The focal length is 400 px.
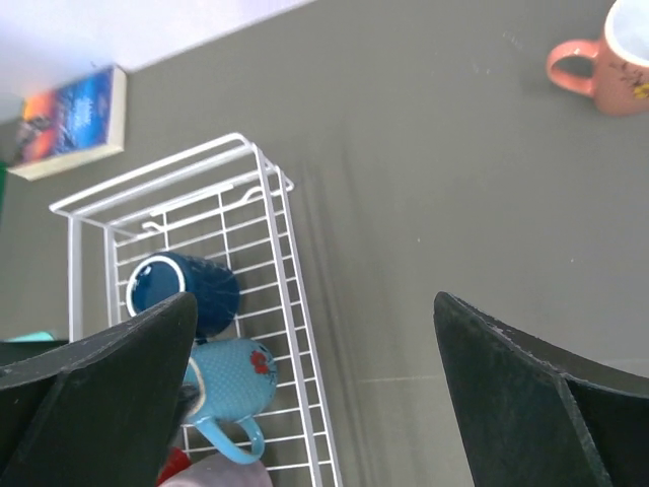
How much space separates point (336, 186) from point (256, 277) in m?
0.151

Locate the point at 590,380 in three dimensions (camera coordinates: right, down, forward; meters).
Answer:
(0.048, 0.024, 0.071)

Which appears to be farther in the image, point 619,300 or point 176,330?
point 619,300

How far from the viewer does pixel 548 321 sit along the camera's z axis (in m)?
0.382

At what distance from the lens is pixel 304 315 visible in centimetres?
42.7

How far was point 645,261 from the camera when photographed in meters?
0.365

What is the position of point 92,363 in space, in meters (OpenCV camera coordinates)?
(-0.048, 0.024, 0.082)

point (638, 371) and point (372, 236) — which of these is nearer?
point (638, 371)

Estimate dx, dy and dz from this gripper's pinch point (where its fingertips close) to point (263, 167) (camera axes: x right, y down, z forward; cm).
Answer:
(-6.1, -10.3, 26.8)

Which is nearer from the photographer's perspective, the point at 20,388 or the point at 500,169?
the point at 20,388

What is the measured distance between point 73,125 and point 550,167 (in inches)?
27.46

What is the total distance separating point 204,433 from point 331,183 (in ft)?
1.001

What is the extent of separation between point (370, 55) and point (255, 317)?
1.200 ft

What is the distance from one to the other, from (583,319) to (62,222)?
73.4 centimetres

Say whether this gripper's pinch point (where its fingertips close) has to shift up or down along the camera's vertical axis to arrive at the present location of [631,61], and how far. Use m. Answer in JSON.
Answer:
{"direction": "up", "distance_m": 0.169}

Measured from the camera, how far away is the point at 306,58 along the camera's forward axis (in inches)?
21.55

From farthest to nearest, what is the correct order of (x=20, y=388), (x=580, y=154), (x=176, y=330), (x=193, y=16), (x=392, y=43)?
1. (x=193, y=16)
2. (x=392, y=43)
3. (x=580, y=154)
4. (x=176, y=330)
5. (x=20, y=388)

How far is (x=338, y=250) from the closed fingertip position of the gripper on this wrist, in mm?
322

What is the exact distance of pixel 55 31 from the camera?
579mm

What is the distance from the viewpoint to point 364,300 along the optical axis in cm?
44.6

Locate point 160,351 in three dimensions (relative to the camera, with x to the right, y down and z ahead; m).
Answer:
(-0.047, 0.030, 0.115)

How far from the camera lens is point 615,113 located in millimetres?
393

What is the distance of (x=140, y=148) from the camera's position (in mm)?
619

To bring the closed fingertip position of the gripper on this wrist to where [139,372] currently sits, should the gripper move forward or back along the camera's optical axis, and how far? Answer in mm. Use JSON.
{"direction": "back", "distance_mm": 48}

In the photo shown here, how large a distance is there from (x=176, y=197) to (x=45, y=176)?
0.302 m

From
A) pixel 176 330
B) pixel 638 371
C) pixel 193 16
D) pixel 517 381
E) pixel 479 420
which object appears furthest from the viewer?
pixel 193 16

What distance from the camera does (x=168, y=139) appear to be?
1.974 feet
